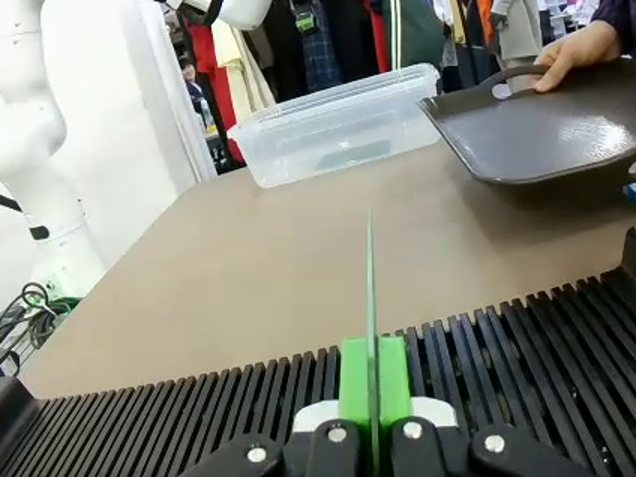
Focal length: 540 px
viewer distance to point (x=339, y=153) ... 78.0 cm
lens-to-point (x=95, y=371) distance ... 42.9 cm
point (x=386, y=20) depth (from camera) ... 177.5 cm
Euclidean distance point (x=35, y=465) to point (x=474, y=354) ... 26.9 cm
3D dist point (x=75, y=120) to point (x=386, y=20) ... 124.6 cm
point (x=339, y=153) ↔ point (x=111, y=107) distance ... 146.7 cm
point (x=474, y=354) distance to camera ... 26.7 cm
point (x=111, y=107) distance from viewpoint ... 193.3 cm
